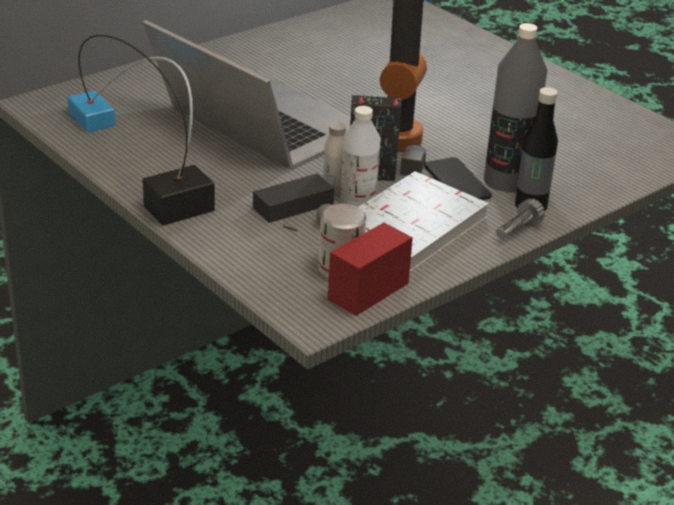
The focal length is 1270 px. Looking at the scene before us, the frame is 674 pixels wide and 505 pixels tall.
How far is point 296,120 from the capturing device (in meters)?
2.515

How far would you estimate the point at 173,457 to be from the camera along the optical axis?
2947 mm

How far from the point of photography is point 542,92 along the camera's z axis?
7.153 feet

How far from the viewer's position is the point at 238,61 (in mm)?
2757

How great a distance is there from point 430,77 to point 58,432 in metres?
1.208

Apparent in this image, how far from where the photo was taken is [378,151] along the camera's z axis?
2.233 metres

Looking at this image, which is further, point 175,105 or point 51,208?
point 51,208

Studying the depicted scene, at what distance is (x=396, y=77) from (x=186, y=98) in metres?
0.425

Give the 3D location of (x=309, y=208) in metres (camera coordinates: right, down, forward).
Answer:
(-0.049, -0.079, 2.256)

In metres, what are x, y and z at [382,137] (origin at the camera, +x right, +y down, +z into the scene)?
(0.082, -0.210, 2.310)

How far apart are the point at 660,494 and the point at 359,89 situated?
1167 millimetres

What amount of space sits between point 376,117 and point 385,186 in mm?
136

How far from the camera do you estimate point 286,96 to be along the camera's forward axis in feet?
8.543

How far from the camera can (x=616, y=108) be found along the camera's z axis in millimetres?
2651

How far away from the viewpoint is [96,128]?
97.15 inches

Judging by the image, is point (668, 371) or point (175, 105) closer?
point (175, 105)
